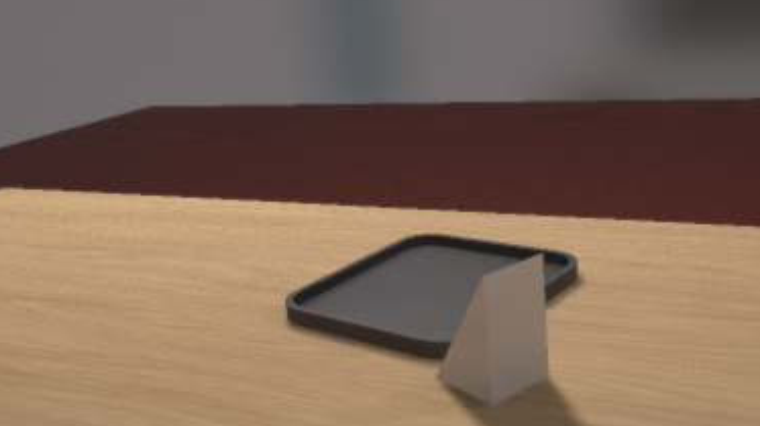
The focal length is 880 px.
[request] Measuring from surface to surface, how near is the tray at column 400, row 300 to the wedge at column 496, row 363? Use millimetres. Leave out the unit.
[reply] 7
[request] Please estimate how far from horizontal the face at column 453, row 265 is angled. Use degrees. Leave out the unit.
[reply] 0
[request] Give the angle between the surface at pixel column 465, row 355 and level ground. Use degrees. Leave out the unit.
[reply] 90
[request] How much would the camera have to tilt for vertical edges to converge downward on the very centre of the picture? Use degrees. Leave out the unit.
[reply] 74
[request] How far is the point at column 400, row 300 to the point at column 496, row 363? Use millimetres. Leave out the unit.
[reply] 161
